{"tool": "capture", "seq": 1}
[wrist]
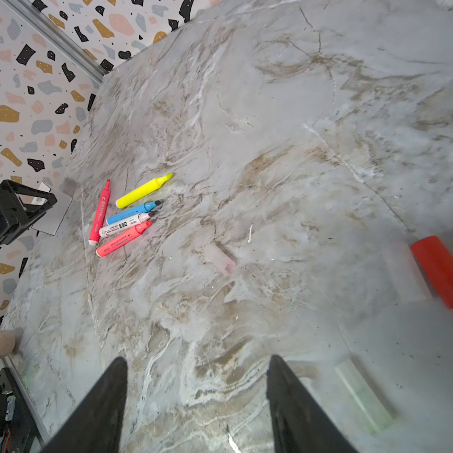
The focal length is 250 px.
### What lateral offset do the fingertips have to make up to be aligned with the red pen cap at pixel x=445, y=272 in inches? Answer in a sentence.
It comes to 5.6 inches right.

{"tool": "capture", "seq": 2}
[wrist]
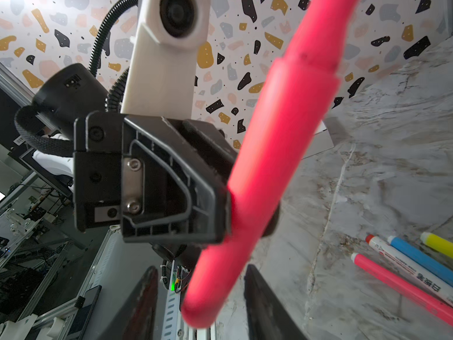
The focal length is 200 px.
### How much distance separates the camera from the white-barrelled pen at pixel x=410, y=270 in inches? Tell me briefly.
Around 9.1 inches.

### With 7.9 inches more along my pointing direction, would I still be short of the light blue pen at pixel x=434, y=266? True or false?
false

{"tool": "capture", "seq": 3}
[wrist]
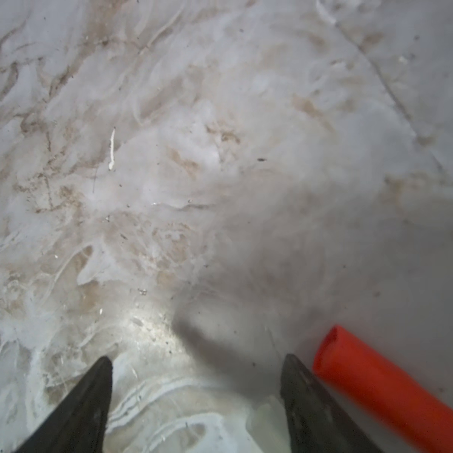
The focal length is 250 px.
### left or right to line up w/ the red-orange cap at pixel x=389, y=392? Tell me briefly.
Right, no doubt.

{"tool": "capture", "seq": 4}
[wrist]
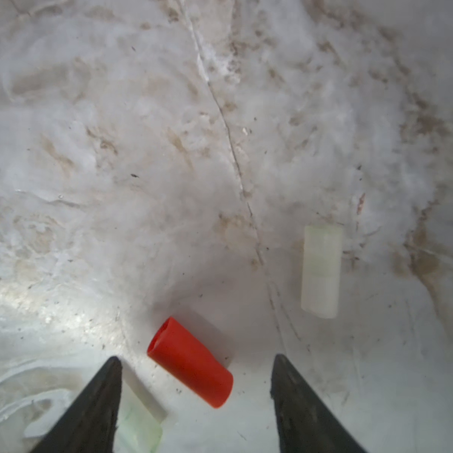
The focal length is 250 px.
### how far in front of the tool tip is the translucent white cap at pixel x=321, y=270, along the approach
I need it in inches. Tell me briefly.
Still 1.3 inches.

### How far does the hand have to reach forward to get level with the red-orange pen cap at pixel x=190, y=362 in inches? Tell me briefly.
0.4 inches in the pointing direction.

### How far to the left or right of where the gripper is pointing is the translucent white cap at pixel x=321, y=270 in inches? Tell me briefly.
Best guess: 2.2 inches right.

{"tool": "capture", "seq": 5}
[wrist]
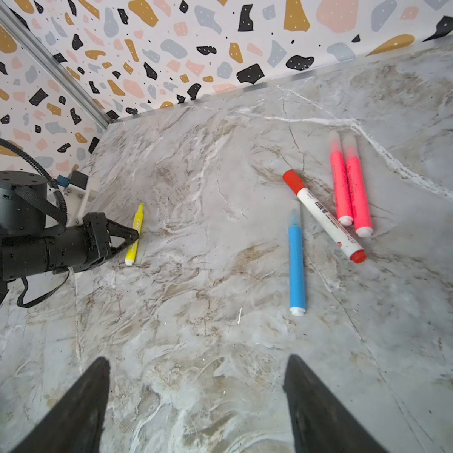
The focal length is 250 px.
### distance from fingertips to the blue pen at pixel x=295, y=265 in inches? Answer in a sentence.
The gap is 8.7 inches.

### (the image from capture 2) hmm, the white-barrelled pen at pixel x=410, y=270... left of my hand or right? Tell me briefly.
Easy: right.

